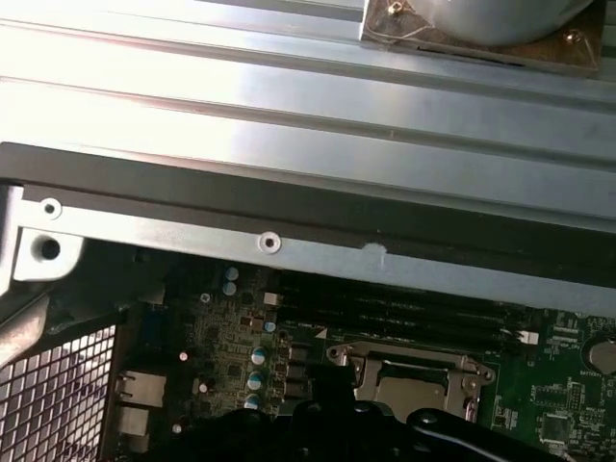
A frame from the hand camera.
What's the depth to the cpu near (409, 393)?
23 cm.

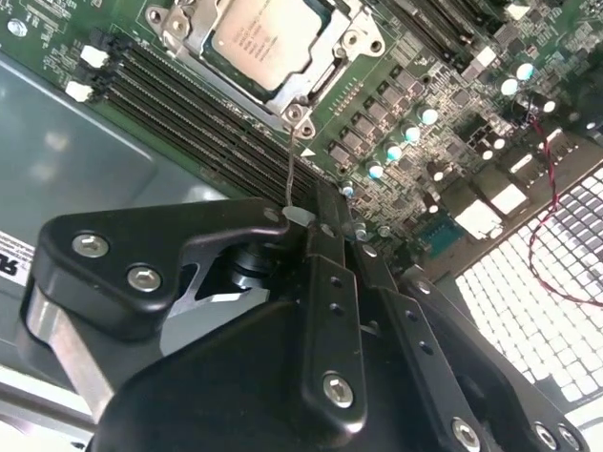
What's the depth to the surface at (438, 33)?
19 cm.

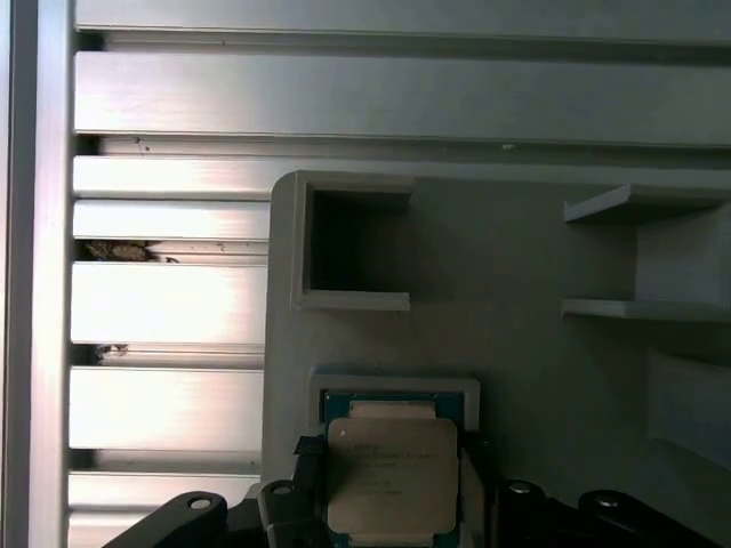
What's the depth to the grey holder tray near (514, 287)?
16 cm.

